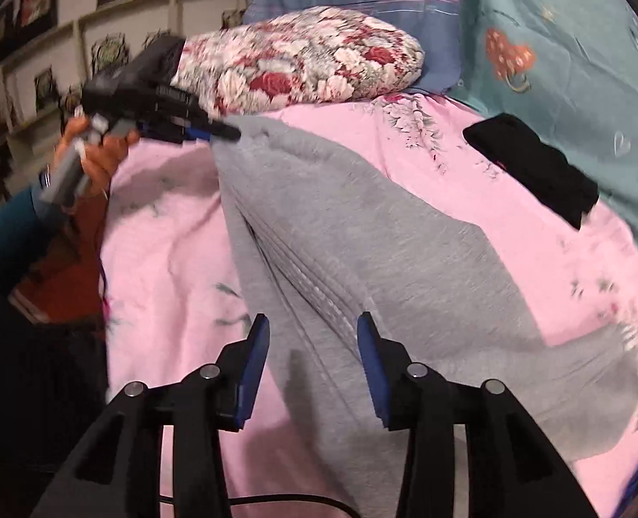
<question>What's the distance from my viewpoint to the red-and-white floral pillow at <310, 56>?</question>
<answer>I'd estimate 0.459 metres.</answer>
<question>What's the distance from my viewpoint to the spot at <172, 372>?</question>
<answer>I'd estimate 0.147 metres.</answer>
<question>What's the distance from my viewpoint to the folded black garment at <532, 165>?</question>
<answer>I'd estimate 0.329 metres.</answer>
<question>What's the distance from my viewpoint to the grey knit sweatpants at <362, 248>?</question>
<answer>I'd estimate 0.224 metres.</answer>
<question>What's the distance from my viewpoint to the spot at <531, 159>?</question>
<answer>I'd estimate 0.333 metres.</answer>
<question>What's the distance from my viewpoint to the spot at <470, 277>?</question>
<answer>I'd estimate 0.208 metres.</answer>
